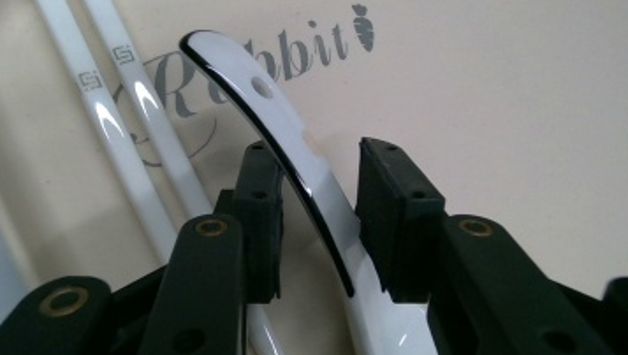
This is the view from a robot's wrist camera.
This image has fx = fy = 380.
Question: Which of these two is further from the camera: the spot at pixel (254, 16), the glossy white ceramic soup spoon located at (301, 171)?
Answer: the spot at pixel (254, 16)

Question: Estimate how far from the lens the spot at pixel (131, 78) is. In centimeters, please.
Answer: 10 cm

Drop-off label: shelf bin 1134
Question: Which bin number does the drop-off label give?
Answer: Bin 1134.

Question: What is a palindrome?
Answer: A palindrome is a word or phrase that reads the same forwards and backwards, such as "level".

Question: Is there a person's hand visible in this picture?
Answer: No, none is visible.

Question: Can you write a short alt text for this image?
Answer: Black gripper jaws on either side of a shiny white utensil, with two slim white sticks lying on a pale printed surface.

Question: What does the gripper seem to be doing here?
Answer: It seems to be picking up or holding a glossy white utensil between its jaws.

